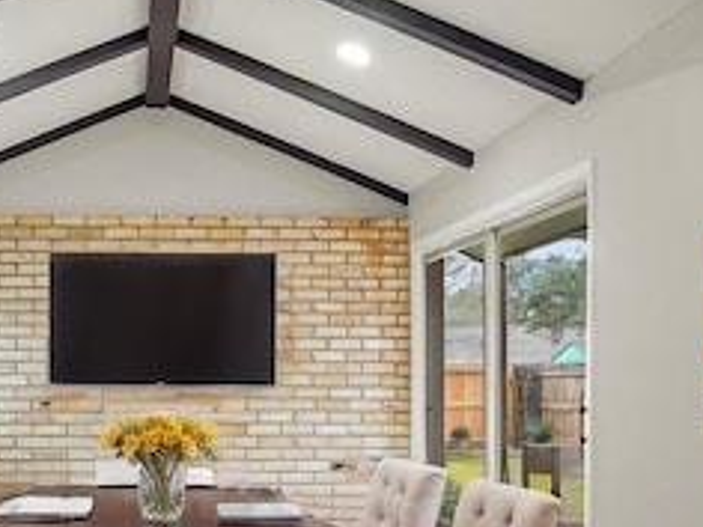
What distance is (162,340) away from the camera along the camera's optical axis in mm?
5737

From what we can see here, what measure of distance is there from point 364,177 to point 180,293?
1375mm

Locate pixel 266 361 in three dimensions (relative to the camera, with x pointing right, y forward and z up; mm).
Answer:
(-532, 5863, -611)

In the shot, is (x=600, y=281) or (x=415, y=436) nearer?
(x=600, y=281)

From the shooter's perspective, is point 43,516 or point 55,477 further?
point 55,477

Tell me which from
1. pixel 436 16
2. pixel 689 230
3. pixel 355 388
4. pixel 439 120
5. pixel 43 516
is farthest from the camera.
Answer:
pixel 355 388

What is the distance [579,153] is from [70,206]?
312 centimetres

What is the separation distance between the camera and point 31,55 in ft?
15.0

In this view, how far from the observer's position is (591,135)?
4151 mm

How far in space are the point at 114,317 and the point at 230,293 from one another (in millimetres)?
734

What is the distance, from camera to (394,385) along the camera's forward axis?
6.08m

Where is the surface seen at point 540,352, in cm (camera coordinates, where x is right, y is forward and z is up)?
(87, 478, -45)

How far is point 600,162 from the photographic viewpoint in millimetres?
4076

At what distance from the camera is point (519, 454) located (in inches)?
191

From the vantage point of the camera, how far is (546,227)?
15.8 ft

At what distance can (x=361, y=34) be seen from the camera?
14.6ft

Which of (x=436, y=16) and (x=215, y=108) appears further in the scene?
(x=215, y=108)

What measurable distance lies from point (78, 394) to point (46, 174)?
1406 mm

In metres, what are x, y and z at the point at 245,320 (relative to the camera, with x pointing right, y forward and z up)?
(-0.66, 5.88, -0.35)

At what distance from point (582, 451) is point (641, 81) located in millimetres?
1509

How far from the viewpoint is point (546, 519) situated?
2.02 meters

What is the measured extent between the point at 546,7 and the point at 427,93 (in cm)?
111

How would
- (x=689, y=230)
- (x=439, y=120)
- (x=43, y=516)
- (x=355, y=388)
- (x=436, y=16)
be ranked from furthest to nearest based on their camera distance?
1. (x=355, y=388)
2. (x=439, y=120)
3. (x=436, y=16)
4. (x=689, y=230)
5. (x=43, y=516)
